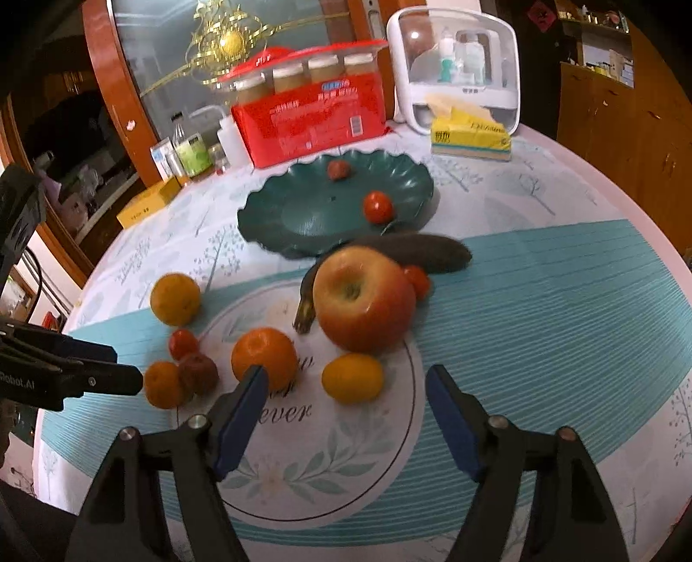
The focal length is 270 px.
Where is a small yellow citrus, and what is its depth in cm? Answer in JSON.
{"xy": [352, 377], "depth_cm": 14.5}
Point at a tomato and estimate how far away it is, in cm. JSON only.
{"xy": [377, 207], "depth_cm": 24.6}
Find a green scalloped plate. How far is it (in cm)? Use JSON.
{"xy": [293, 216], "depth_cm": 30.8}
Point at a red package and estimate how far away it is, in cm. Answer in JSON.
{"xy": [311, 116], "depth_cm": 39.6}
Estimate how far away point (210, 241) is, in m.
0.33
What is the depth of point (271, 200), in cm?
33.8
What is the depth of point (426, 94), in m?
0.36
